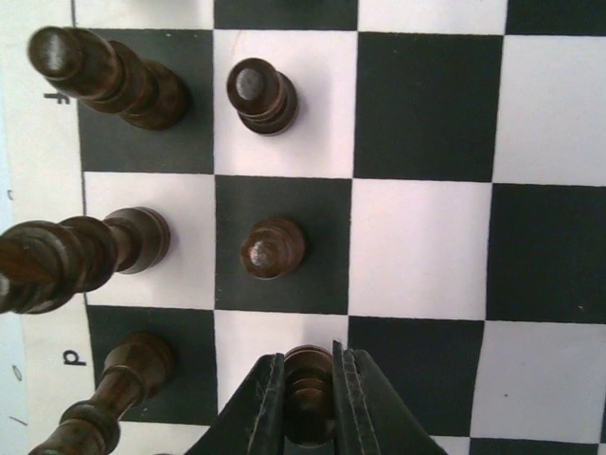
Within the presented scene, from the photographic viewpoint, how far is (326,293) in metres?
0.112

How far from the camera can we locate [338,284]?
0.366 ft

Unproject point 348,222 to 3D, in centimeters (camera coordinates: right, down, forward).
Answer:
(1.2, -0.1, 11.0)

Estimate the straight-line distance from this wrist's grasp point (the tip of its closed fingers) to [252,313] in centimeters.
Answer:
2.8

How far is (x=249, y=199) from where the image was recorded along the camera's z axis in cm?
11.0

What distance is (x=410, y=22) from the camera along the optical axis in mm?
102

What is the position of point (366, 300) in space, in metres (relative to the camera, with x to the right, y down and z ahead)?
(0.018, 0.020, 0.112)

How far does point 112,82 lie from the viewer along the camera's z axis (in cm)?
7.8

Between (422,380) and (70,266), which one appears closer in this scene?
(70,266)

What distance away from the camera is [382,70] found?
0.342ft

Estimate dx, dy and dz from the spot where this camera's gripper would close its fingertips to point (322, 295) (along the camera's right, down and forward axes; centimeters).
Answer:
(0.2, -1.6, 1.7)

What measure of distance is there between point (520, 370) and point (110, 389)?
0.356 feet

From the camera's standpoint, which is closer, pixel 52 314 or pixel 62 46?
pixel 62 46

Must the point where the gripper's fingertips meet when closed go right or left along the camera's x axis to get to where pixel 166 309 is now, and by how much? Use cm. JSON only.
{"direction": "left", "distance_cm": 4.2}

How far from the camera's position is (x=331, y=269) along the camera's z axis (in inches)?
4.38

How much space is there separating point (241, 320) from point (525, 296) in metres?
0.078

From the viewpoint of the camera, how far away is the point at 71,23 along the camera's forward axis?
10.6 centimetres

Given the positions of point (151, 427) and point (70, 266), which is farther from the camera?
point (151, 427)

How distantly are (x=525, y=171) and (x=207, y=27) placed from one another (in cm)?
9.1

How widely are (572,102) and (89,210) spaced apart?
132mm

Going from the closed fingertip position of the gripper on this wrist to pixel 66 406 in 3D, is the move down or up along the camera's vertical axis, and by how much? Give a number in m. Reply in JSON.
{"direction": "down", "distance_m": 0.019}

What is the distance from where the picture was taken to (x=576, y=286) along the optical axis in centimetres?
10.9

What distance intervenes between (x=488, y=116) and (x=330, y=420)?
0.083 meters

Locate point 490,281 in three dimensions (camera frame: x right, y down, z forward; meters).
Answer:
(0.051, 0.015, 0.110)

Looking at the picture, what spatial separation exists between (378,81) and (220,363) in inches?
3.50
